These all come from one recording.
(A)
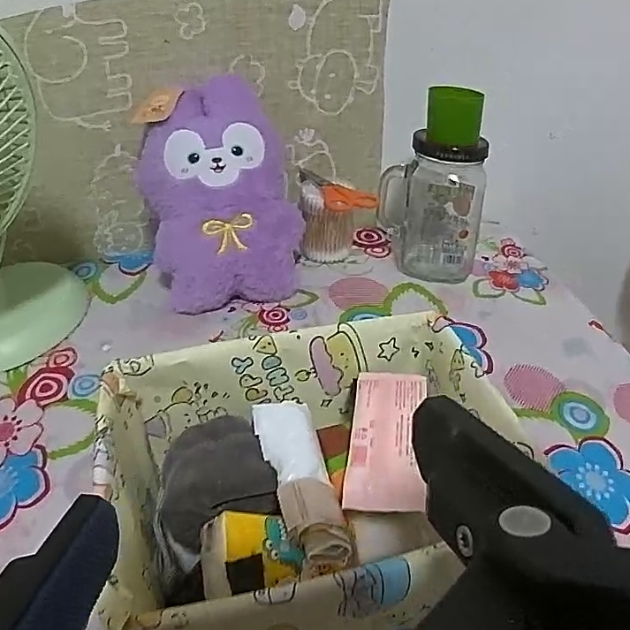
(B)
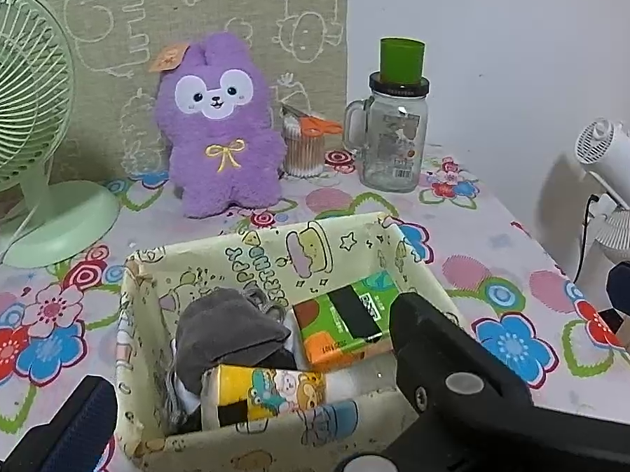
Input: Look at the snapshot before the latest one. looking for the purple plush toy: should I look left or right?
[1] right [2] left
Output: 2
